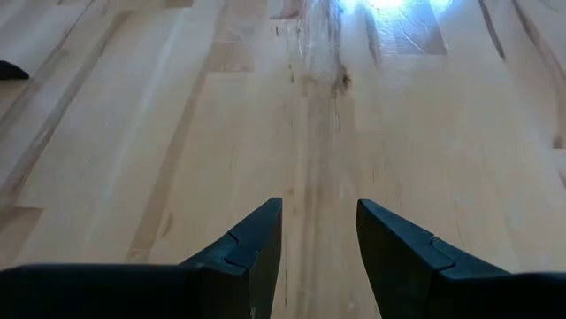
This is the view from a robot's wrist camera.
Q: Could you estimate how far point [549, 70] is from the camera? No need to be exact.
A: 24cm
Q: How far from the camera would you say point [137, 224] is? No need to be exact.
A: 19cm
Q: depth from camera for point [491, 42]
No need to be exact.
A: 26cm
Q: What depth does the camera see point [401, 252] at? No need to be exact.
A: 7cm
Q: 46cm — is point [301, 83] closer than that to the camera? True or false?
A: true
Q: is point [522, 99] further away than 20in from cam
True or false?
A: false
